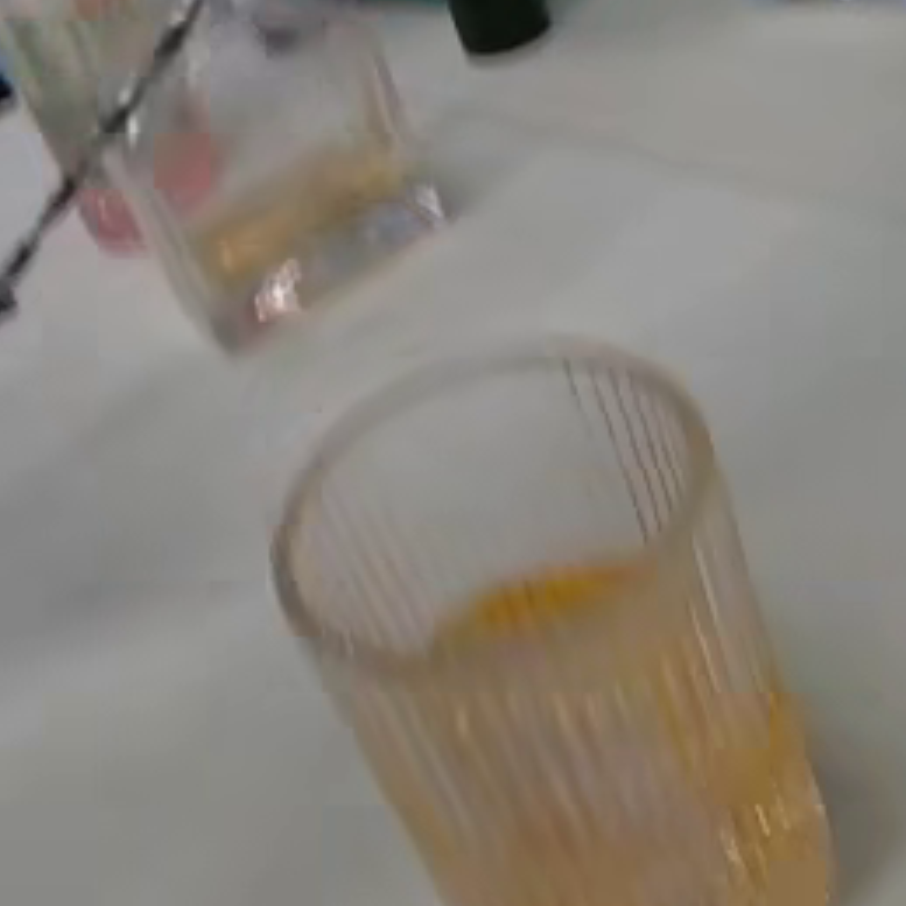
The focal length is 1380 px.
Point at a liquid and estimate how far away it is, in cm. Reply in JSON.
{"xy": [638, 851], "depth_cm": 19.3}
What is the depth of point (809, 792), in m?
0.221
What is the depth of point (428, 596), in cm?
23.4
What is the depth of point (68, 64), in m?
0.493
